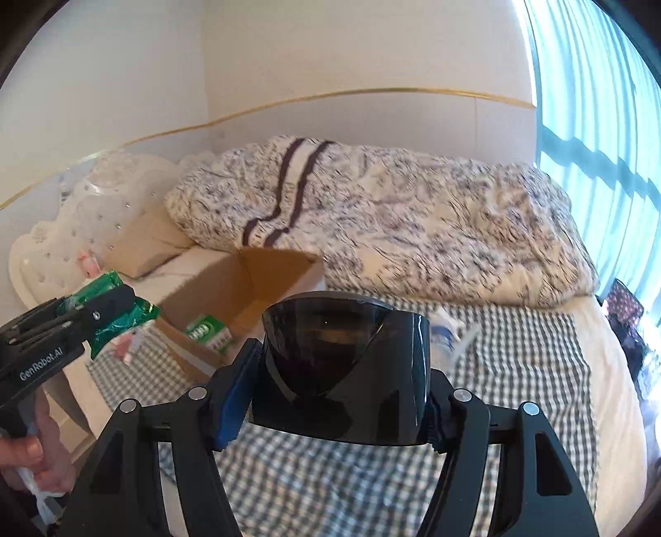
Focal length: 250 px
The spot at pixel (341,101) is less than 270 centimetres from camera, true? True or false? True.
The spot at pixel (333,469) is less than 70 centimetres from camera, true? True or false? True.
The spot at pixel (125,367) is less than 70 centimetres from camera, true? True or false? True.
The spot at pixel (435,336) is less than 85 centimetres from camera, true? True or false? True.
